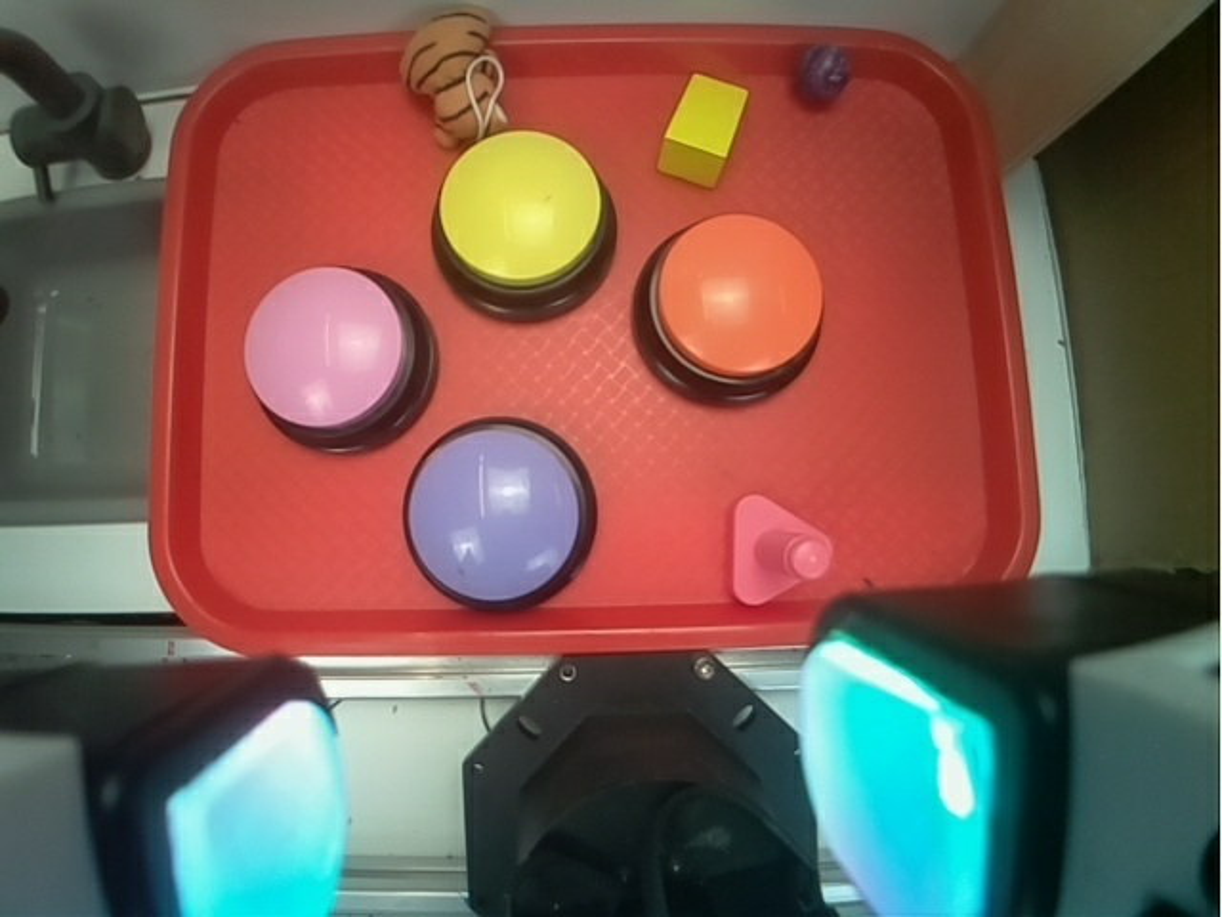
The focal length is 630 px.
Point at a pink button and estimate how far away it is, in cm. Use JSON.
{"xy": [329, 348], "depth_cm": 26.8}
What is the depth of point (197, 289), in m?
0.305
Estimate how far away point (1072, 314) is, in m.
0.316
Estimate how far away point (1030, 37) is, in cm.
27.5
